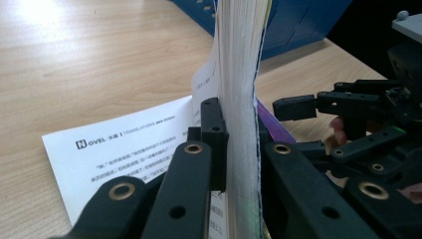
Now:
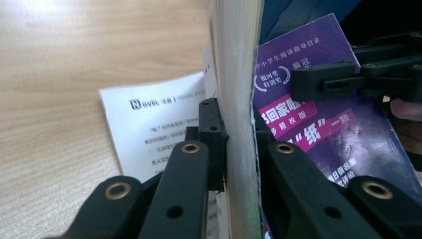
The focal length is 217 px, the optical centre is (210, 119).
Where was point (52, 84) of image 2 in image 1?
[64, 122]
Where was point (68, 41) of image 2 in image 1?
[76, 84]
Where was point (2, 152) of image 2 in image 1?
[27, 183]
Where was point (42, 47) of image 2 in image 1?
[56, 92]
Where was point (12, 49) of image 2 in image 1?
[33, 97]
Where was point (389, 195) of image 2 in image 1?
on the gripper
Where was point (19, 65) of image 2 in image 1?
[38, 109]
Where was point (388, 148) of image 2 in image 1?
moved
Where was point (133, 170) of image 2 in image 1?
hidden
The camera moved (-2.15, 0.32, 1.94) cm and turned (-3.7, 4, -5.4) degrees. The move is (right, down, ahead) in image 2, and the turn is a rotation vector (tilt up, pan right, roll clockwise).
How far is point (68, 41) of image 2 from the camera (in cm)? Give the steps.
Same point in image 1: (76, 84)
Lens distortion: small
With the camera's turn undone = (76, 84) rotated by (3.7, -4, 5.4) degrees = (57, 53)
Disparity in y = 53 − 41 = 12 px
Pixels from centre = 53 − 119 = -66 px
Depth = (focal length × move down − pixels from centre × move ahead) ÷ disparity = (217 × 0.32 − (-66) × 1.94) ÷ 12 = (69.44 − (-128.04)) ÷ 12 = 197.48 ÷ 12 = 16.5 cm
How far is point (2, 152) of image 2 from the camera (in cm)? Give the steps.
Same point in image 1: (27, 183)
Lens distortion: small
With the camera's turn undone = (27, 183) rotated by (3.7, -4, 5.4) degrees = (-2, 153)
Disparity in x = -2 − 2 = -4 px, too small to triangulate
Depth ≈ 10.6 cm
